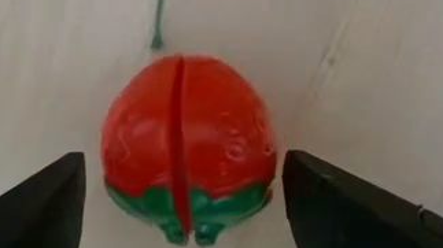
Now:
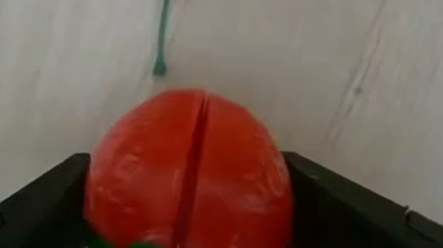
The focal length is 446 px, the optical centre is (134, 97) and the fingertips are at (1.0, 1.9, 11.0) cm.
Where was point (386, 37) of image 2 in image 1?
[357, 16]
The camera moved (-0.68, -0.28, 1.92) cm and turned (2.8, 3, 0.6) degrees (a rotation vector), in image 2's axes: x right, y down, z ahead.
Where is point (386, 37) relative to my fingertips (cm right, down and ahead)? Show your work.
In image 1: (357, 16)
Lens distortion: small
With the camera's turn undone = (357, 16) rotated by (-2.8, -3, -0.6) degrees = (326, 38)
Disparity in x = 326 - 386 = -60 px
Pixels from centre = 326 - 134 = 192 px
Depth = (focal length * move right - pixels from centre * move ahead) / disparity = (446 * (-0.68) - 192 * 1.92) / (-60) = (-303.28 - 368.64) / (-60) = -671.92 / (-60) = 11.2 cm
Right of the camera = (x - centre x) * depth / focal length = (386 - 134) * 11.2 / 446 = 6.3 cm
Down from the camera = (y - centre y) * depth / focal length = (37 - 97) * 11.2 / 446 = -1.5 cm
Offset = (right, down, depth) - fingertips = (6.3, -1.5, 11.2) - (1.0, 1.9, 11.0) = (5.3, -3.4, 0.2) cm
Between the fingers? no
